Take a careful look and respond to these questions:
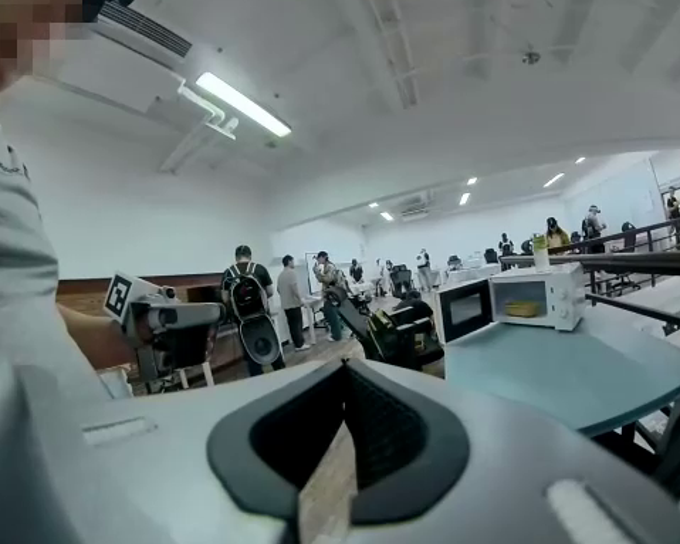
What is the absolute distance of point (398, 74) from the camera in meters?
2.032

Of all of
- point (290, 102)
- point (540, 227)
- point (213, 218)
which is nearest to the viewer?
point (290, 102)

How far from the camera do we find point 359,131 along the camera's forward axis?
3.198 m

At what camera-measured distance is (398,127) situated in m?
2.938

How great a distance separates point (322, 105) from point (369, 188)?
1459mm

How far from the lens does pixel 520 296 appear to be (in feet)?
3.131

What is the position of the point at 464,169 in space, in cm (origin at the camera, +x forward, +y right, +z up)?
(266.1, 182.0, 147.4)

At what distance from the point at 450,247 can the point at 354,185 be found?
4.062 metres

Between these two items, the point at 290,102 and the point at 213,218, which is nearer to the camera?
the point at 290,102

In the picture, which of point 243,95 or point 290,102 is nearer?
point 243,95

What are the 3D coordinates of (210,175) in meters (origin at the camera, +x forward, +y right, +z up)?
(3.188, -2.237, 1.636)

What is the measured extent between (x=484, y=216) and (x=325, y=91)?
548.8cm

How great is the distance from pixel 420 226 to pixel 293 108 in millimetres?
4851

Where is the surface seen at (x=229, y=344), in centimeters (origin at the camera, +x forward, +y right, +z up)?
(325.2, -181.0, -120.0)

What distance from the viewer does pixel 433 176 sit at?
2.862m

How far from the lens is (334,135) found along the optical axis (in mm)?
3389

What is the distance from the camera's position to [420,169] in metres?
2.919

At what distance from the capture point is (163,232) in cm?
258.4

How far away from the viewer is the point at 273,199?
4145mm

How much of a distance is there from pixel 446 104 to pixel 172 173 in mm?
4381

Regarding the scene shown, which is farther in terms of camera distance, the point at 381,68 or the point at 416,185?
the point at 416,185

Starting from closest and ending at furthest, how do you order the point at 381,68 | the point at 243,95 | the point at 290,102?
the point at 243,95
the point at 381,68
the point at 290,102

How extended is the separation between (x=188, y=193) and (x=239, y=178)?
1.085m
